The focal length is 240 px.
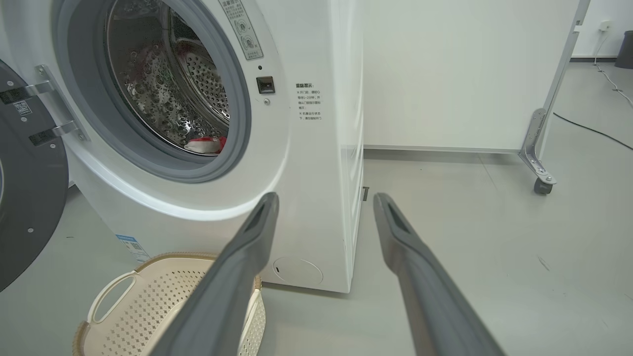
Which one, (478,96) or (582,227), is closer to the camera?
(582,227)

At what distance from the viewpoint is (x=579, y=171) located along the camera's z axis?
84.7cm

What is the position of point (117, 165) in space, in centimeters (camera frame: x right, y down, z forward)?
(-38.5, -5.5, 46.7)

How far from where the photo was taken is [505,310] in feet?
1.63

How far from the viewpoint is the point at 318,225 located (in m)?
0.42

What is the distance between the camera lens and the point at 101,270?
27.09 inches

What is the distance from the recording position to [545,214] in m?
0.70

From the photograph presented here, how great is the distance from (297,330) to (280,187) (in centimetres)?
32.0

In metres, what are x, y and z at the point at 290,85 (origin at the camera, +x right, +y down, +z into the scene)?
(-0.030, -0.130, 0.289)

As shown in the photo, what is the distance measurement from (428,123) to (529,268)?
0.54m

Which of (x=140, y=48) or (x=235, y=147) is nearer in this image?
(x=235, y=147)

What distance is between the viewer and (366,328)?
1.630 feet

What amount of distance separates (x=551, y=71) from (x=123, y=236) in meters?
1.26

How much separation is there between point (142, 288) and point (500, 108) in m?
1.12

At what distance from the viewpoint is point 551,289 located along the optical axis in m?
0.52

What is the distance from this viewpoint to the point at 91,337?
0.38 m

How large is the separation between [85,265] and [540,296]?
120.5cm

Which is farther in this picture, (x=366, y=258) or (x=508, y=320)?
(x=366, y=258)

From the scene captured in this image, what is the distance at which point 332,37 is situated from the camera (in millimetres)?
253

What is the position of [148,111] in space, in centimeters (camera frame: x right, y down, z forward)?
(-37.9, -18.9, 54.4)

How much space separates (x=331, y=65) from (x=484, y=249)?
62.8cm

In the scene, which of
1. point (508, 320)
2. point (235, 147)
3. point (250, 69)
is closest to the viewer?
point (250, 69)

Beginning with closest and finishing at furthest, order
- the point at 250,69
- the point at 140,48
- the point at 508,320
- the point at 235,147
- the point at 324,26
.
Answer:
the point at 324,26 < the point at 250,69 < the point at 235,147 < the point at 508,320 < the point at 140,48
